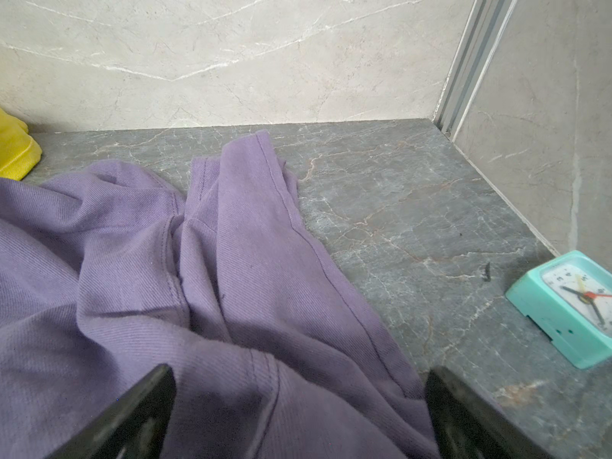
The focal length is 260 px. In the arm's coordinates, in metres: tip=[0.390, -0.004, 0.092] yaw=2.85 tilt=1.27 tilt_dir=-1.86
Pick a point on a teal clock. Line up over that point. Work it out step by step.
Teal clock: at (586, 310)
Going straight down, the gripper lands at: (305, 388)
Offset right in the image ≈ 0.187 m
Offset up in the image ≈ 0.056 m
Image right, in the arm's axes = (cos(yaw), sin(yaw)) = (cos(2.85), sin(2.85)) = (-0.958, 0.287)
Image up, in the arm's axes = (-sin(yaw), cos(yaw)) = (-0.287, -0.958)
Move = offset right × image right + offset up × image up = 0.187 × (-0.958, 0.287) + 0.056 × (-0.287, -0.958) = (-0.195, 0.000) m
Goal = tip + move = (0.390, -0.004) + (-0.195, 0.000) = (0.195, -0.004) m
Length of the move = √((-0.195)² + 0.000²) = 0.195 m
Lined up before moving (within 0.02 m)? 0.195 ≥ 0.02, so no
